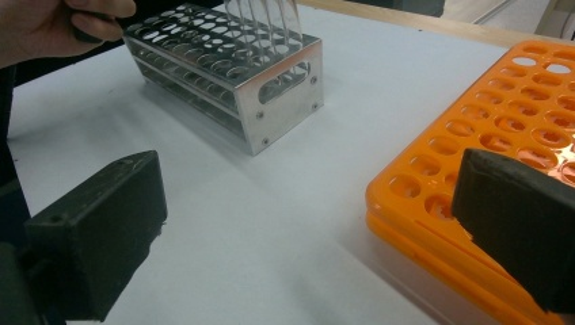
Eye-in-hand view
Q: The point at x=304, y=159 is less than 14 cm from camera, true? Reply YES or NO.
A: NO
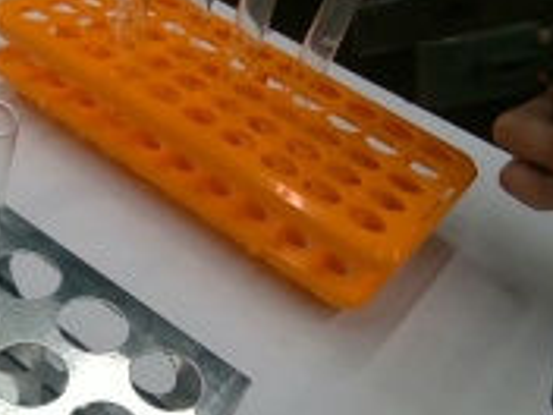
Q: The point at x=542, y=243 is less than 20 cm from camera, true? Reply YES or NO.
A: NO
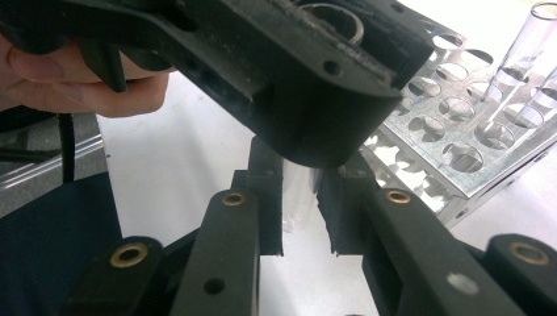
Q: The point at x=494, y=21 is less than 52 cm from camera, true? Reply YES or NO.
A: YES
